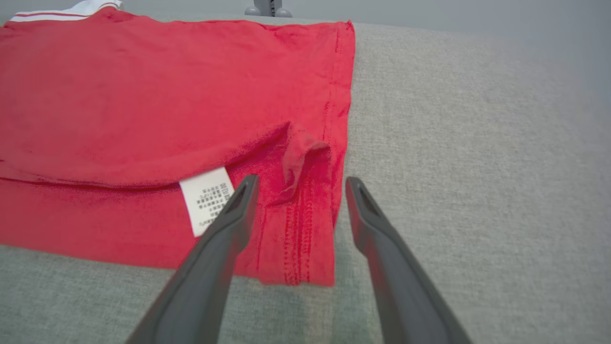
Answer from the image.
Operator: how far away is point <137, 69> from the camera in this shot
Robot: Point <137, 69> sits about 18.9 centimetres away.
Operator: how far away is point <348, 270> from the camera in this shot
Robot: Point <348, 270> sits about 11.9 centimetres away.
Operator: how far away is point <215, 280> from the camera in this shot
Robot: Point <215, 280> sits about 6.4 centimetres away.
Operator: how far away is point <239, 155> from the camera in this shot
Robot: Point <239, 155> sits about 14.8 centimetres away.
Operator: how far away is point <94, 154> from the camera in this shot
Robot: Point <94, 154> sits about 15.0 centimetres away.
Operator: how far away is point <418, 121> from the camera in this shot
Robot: Point <418, 121> sits about 17.4 centimetres away.
